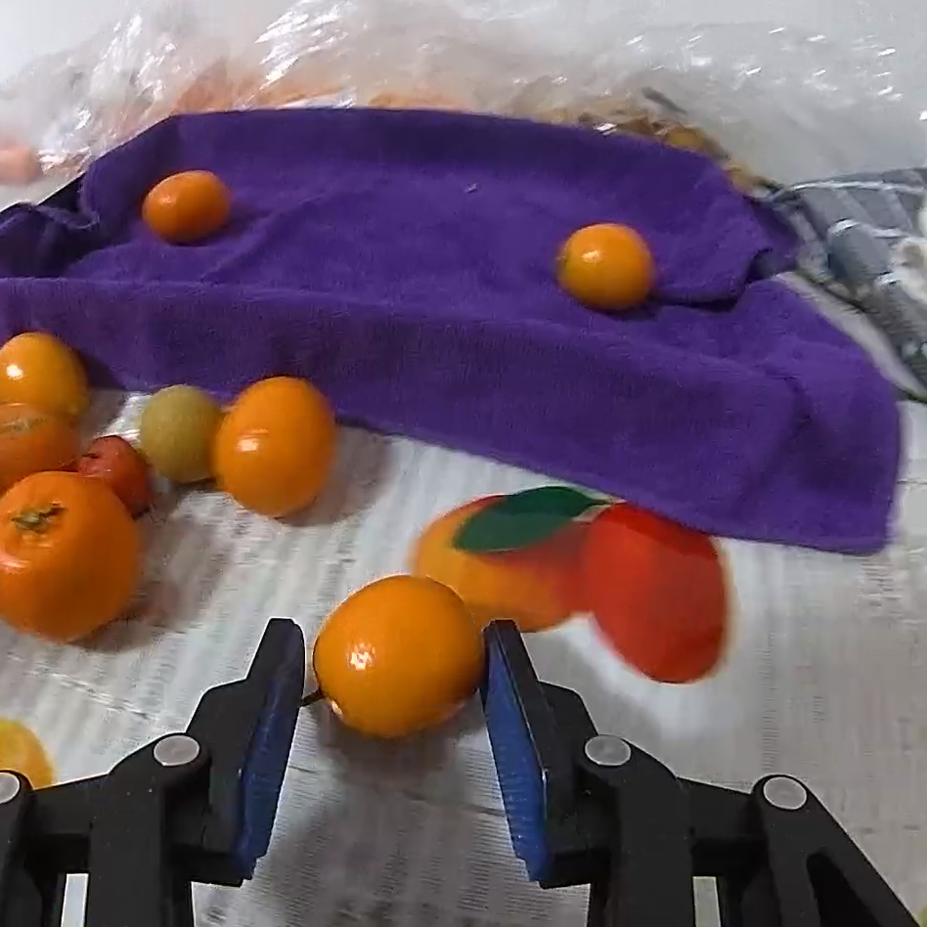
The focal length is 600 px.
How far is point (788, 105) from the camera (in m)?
0.236
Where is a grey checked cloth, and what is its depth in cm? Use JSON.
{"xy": [849, 222], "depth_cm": 21.7}
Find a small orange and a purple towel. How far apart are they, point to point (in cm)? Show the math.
Small orange: at (398, 658), depth ≈ 10.0 cm
Purple towel: at (381, 261), depth ≈ 23.4 cm
Difference across the image ≈ 12.0 cm
Depth difference = 23.4 − 10.0 = 13.4 cm
Straight-line distance = √(difference across the image² + depth difference²) = √(12.0² + 13.4²) = 18.0 cm
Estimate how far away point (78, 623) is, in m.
0.122
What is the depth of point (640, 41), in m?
0.244
